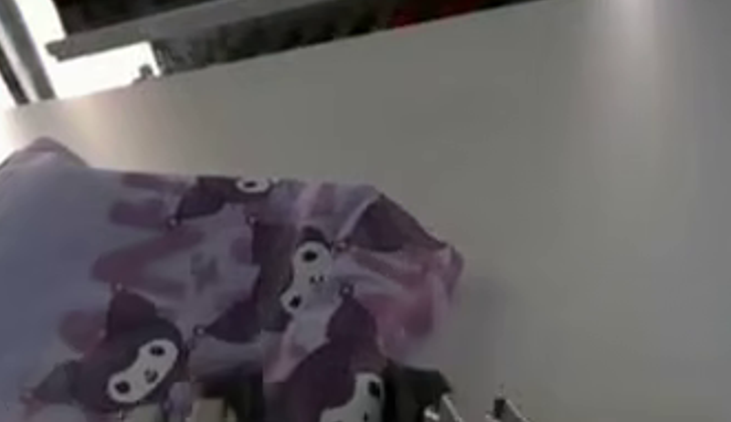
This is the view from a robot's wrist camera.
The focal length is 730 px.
The distance separating the printed fabric at (146, 314) and the spot at pixel (670, 9) is roughly 32.7 centimetres.
The estimated depth of the printed fabric at (146, 314) from the camera is 24.3 centimetres.
The spot at pixel (725, 91) sits 31.9 centimetres from the camera.
Straight-line distance, the spot at pixel (224, 233) to the spot at pixel (725, 91): 21.9 centimetres.
The segment joining the spot at pixel (657, 303) and the spot at pixel (27, 389) has a length of 20.2 centimetres.
Judging by eye, the spot at pixel (670, 9) is 41.0 centimetres from the camera.
The vector from the spot at pixel (168, 374) to the spot at pixel (630, 319) has a length of 14.3 centimetres.
The depth at the spot at pixel (168, 374) is 22.4 centimetres.
